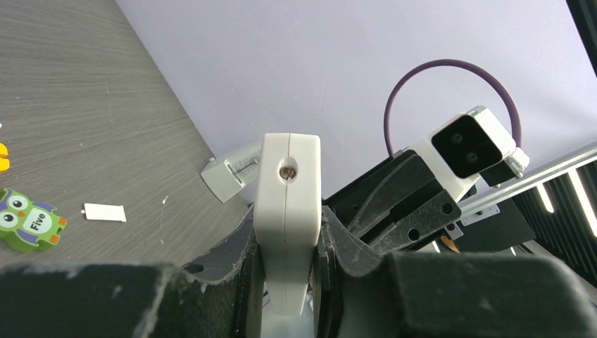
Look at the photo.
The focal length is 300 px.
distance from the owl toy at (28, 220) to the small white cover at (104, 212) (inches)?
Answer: 4.4in
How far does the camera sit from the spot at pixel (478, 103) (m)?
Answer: 0.759m
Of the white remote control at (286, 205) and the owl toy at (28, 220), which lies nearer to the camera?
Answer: The white remote control
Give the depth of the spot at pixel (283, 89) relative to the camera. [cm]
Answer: 80.3cm
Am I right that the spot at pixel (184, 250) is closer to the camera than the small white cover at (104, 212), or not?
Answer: No
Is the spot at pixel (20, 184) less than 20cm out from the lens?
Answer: No
